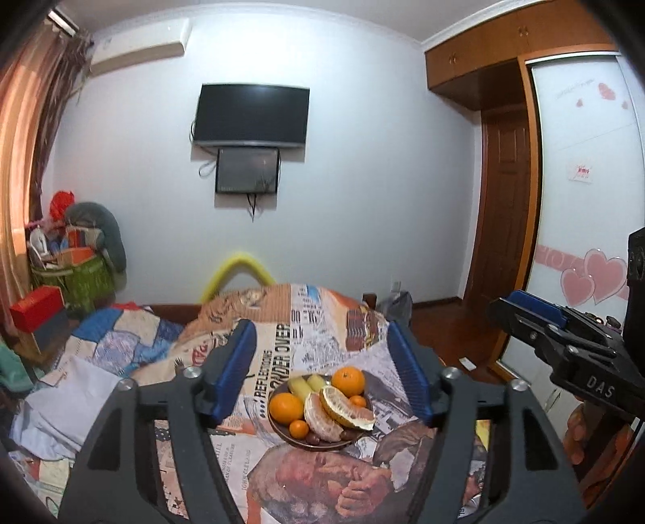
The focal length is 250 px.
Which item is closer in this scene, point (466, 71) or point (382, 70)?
point (466, 71)

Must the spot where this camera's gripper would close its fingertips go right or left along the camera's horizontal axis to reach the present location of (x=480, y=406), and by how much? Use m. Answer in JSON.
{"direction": "right", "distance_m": 0.049}

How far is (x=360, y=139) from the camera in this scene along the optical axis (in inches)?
64.80

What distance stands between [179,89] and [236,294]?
1.472 meters

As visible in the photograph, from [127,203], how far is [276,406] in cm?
166.2

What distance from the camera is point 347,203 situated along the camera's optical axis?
5.733 ft

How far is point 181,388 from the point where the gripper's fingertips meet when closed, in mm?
82

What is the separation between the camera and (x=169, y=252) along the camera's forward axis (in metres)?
1.450

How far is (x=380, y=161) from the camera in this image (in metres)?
1.736

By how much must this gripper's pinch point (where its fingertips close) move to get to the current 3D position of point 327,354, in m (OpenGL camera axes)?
(0.010, -0.205, -0.471)

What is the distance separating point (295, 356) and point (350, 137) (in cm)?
154.0

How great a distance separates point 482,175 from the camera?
1952 millimetres

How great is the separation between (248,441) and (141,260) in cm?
159.3

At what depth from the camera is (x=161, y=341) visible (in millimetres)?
816

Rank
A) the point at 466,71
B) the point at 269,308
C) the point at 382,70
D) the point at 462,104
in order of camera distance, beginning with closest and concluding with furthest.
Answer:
1. the point at 269,308
2. the point at 466,71
3. the point at 382,70
4. the point at 462,104

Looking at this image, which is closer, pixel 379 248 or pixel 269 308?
pixel 269 308

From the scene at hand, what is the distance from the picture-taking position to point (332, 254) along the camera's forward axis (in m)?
1.815

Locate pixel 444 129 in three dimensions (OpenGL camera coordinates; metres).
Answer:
(1.094, 1.181, -1.828)

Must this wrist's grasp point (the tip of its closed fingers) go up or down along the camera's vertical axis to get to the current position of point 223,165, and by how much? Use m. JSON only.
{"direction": "up", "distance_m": 0.616}

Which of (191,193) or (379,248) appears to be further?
(379,248)

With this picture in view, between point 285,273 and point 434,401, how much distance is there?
5.618 ft

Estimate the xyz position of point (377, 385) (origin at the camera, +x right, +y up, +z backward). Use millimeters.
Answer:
(120, -273, -484)

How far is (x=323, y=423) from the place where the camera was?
0.343m

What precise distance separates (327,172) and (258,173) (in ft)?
1.577

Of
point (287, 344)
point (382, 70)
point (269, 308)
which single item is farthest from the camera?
point (382, 70)

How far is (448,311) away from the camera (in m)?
2.237

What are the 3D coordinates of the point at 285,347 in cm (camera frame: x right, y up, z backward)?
(-10.5, -24.2, -65.4)
